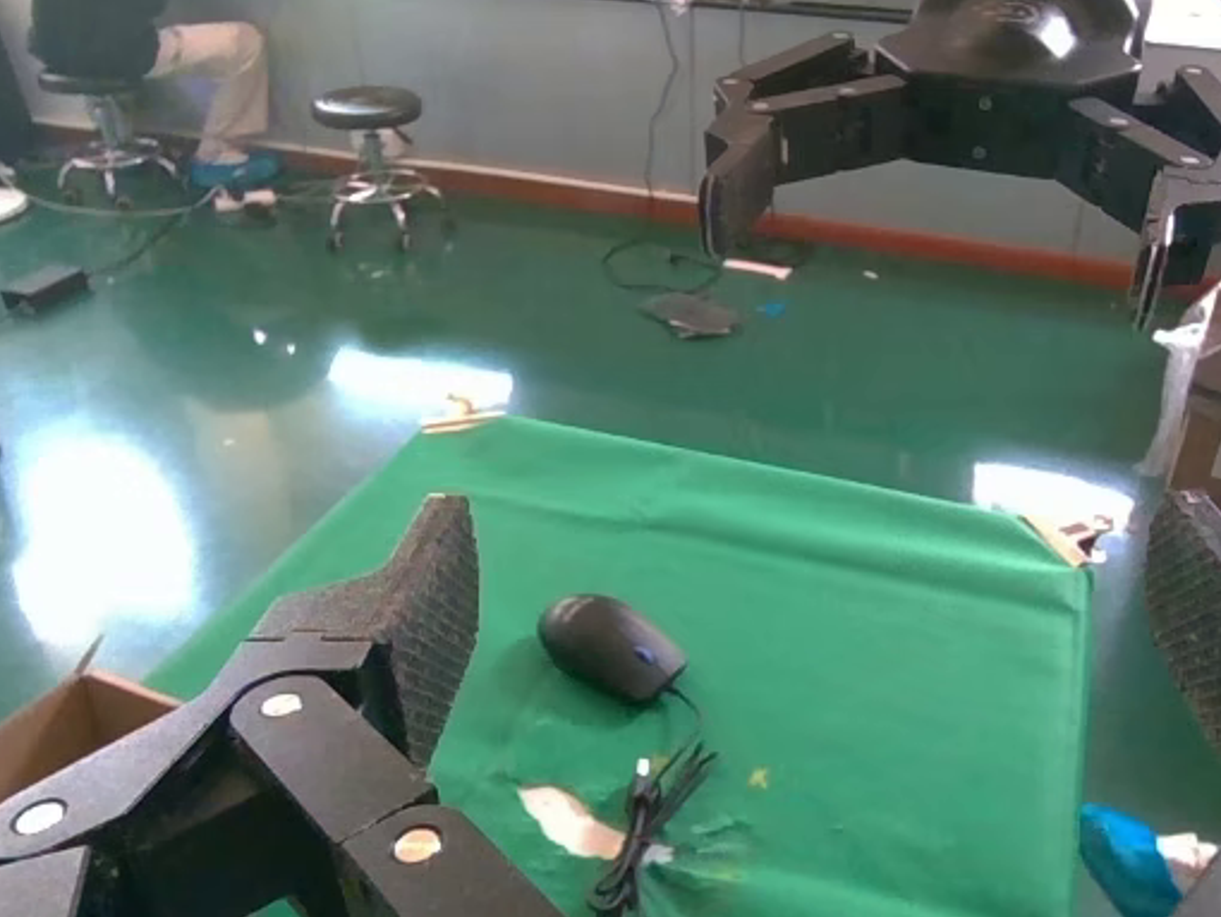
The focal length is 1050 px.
For a 9 cm opening, is the black mouse at pixel 609,647 narrow enough? Yes or no?
yes
What does the black mouse at pixel 609,647 measure lengthwise?
9.6 cm
The black mouse at pixel 609,647 is how far from the camera?
65.7 cm
